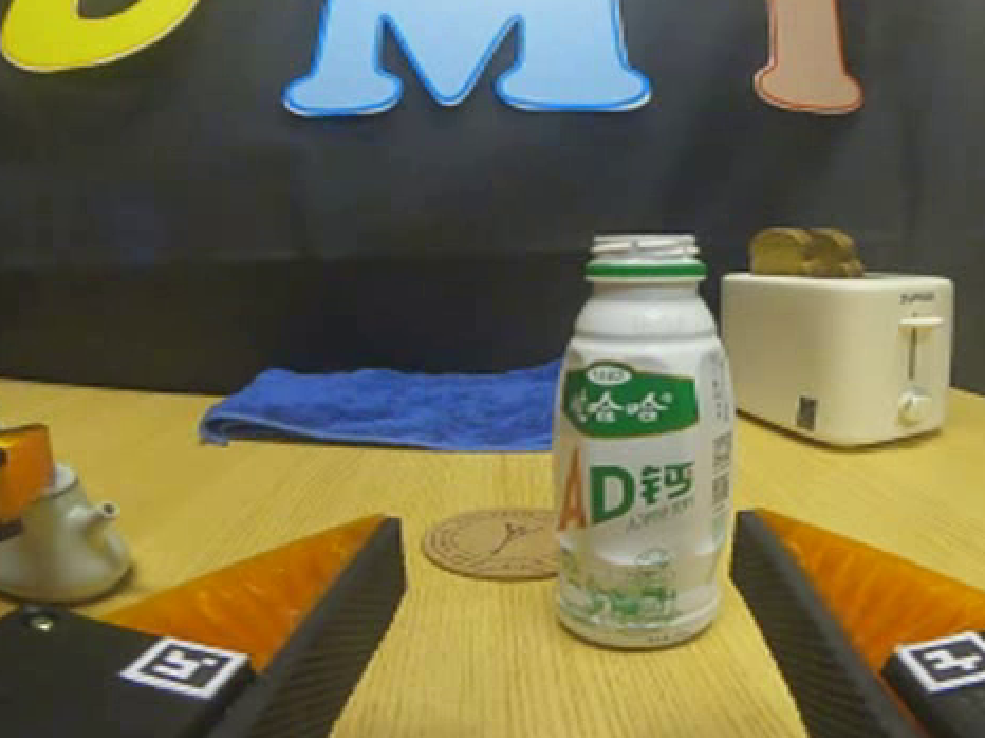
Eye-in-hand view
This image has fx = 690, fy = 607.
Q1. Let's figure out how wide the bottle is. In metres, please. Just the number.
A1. 0.061

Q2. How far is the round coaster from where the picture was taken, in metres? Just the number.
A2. 0.327

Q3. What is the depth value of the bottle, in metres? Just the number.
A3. 0.217

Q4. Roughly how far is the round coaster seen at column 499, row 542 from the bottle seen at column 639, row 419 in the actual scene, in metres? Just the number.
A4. 0.149

